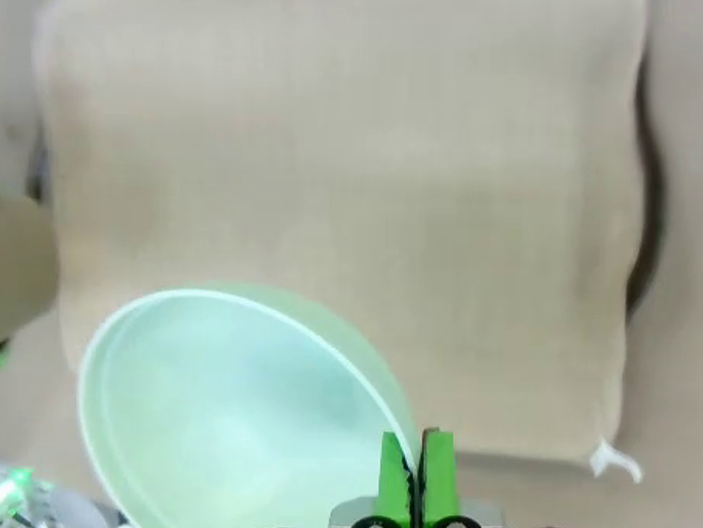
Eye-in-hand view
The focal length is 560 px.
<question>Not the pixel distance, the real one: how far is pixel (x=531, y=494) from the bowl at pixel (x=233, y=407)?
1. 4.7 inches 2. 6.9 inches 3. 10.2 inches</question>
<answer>3.</answer>
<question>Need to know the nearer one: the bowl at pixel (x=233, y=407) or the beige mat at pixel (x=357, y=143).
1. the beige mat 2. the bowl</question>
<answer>2.</answer>
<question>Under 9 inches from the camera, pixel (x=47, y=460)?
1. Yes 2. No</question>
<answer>2.</answer>
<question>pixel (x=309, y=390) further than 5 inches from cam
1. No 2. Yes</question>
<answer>2.</answer>
